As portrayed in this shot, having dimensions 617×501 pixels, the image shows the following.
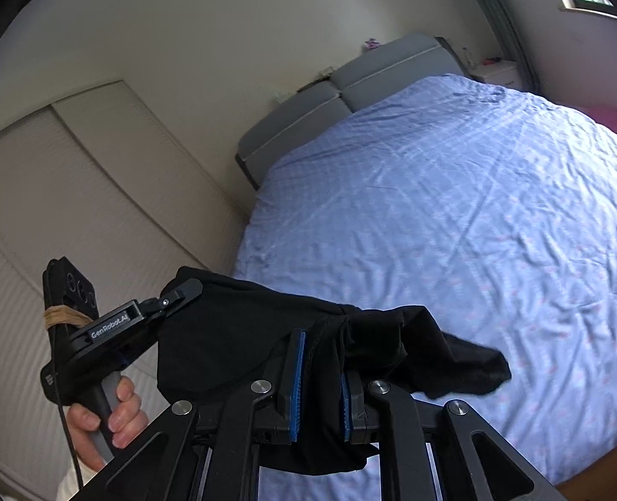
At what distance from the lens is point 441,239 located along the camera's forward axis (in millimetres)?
585

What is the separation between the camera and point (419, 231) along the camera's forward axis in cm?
65.0

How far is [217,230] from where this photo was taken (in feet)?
7.055

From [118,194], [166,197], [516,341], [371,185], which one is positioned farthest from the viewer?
[166,197]

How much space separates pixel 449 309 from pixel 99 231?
167.7 centimetres

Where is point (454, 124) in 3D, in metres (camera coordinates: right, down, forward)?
(0.622, -0.554, 0.913)

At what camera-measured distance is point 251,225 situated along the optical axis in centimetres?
148.9

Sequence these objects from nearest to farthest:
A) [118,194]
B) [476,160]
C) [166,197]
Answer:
[476,160], [118,194], [166,197]

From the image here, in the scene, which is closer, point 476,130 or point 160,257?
point 476,130

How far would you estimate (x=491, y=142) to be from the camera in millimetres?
687

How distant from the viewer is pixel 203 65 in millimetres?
1664

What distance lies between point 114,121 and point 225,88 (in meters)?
0.956

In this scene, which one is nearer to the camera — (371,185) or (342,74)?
(371,185)

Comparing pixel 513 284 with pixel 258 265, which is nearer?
pixel 513 284

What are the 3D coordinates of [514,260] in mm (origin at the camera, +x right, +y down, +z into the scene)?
(417, 15, 412)

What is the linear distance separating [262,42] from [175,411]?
2301 mm

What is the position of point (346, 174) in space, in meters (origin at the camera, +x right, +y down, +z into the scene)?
(0.166, -0.338, 1.132)

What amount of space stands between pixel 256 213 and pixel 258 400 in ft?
5.164

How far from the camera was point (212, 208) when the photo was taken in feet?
7.210

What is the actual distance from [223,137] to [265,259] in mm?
1557

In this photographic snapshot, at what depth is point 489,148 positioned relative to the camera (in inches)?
26.68

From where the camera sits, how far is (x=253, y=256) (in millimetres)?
1176

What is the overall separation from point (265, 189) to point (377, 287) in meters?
1.258
